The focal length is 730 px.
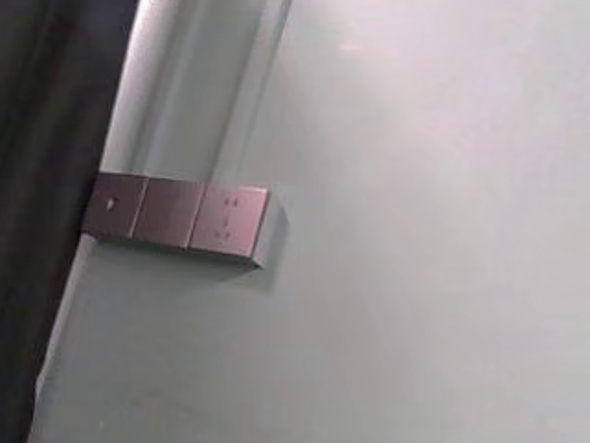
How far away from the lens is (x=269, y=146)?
882mm

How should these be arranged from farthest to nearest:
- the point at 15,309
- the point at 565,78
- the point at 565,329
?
the point at 15,309, the point at 565,78, the point at 565,329

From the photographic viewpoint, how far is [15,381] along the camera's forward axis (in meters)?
0.87

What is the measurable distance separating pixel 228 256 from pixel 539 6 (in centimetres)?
42.9

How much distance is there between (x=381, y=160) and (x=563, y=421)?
1.065 feet

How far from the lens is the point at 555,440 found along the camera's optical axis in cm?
68.1

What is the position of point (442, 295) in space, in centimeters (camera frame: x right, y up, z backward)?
(14.7, -7.6, -75.7)

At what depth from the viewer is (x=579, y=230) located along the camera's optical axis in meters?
0.73

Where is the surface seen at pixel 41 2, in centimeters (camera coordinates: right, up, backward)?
(-32.2, 27.8, -89.8)

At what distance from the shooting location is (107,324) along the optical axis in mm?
890

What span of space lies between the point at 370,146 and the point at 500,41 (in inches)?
6.90

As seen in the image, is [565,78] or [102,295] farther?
[102,295]

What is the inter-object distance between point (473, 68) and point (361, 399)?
37.6 centimetres

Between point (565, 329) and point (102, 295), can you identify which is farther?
point (102, 295)

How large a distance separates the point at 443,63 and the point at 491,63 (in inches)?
1.99

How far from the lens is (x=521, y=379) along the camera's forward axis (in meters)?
0.71

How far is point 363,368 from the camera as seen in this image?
761 mm

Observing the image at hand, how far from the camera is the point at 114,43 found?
3.234 feet

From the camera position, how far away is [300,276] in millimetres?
817

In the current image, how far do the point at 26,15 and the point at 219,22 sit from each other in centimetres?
25.1

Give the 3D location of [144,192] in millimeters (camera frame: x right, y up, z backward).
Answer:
(-190, 37, -898)

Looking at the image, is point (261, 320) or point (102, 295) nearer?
point (261, 320)

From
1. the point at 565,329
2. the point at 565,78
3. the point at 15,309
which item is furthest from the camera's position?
the point at 15,309
